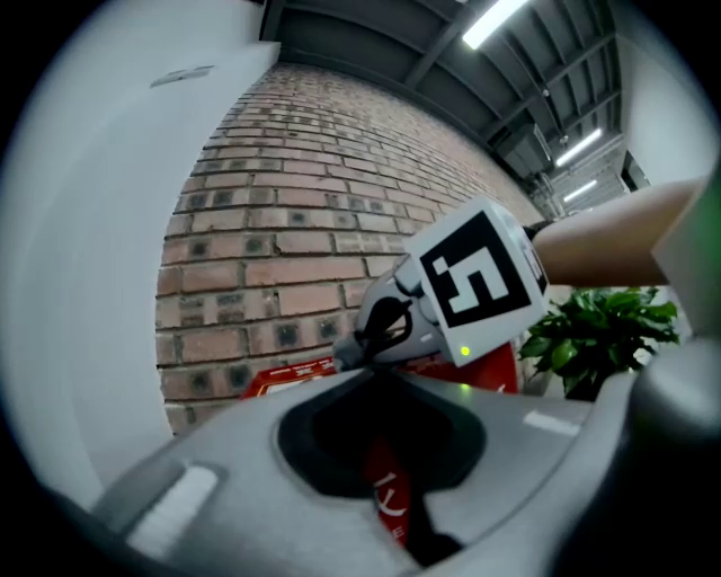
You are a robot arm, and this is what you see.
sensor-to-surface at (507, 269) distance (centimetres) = 7
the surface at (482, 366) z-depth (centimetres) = 16
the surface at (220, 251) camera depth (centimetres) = 25
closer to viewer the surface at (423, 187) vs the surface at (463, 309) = surface at (463, 309)
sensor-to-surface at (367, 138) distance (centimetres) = 56
